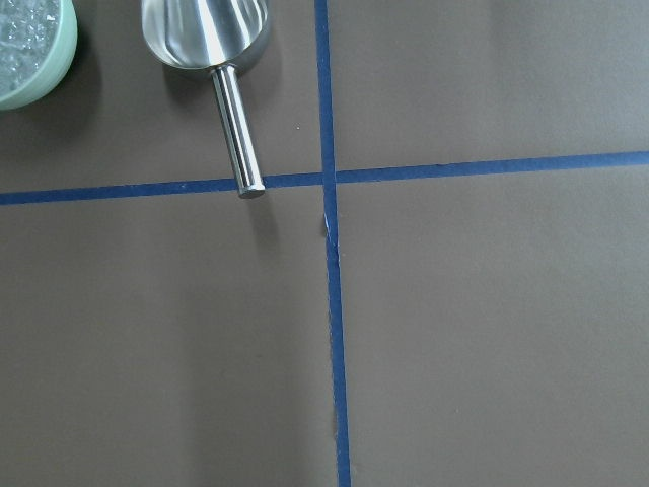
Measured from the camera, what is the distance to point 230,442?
37.1 cm

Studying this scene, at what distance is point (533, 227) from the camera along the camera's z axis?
36.0 cm

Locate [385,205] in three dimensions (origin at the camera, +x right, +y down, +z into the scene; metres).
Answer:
(0.047, -0.029, 0.368)

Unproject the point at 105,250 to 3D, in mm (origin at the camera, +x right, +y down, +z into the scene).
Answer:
(-179, 7, 382)

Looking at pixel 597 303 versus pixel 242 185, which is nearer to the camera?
pixel 242 185

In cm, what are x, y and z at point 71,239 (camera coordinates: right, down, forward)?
(-20.8, -0.2, 38.4)

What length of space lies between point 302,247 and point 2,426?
288mm

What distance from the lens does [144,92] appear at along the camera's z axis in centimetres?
38.3

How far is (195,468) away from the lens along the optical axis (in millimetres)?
372

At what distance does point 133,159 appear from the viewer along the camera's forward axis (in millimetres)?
382

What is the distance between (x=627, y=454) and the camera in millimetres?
351

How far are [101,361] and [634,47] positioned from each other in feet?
1.596

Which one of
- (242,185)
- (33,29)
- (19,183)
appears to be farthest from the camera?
(19,183)

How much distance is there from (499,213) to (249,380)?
0.235 meters

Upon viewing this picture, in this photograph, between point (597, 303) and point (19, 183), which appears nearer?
point (597, 303)

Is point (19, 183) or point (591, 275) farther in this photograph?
point (19, 183)

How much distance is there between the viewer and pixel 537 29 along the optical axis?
0.364 metres

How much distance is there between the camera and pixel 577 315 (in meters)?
0.356

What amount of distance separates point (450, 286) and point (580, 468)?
6.58 inches

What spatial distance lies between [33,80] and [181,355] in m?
0.229

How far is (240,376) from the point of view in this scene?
0.372 m

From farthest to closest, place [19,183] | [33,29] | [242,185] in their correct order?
[19,183] → [33,29] → [242,185]
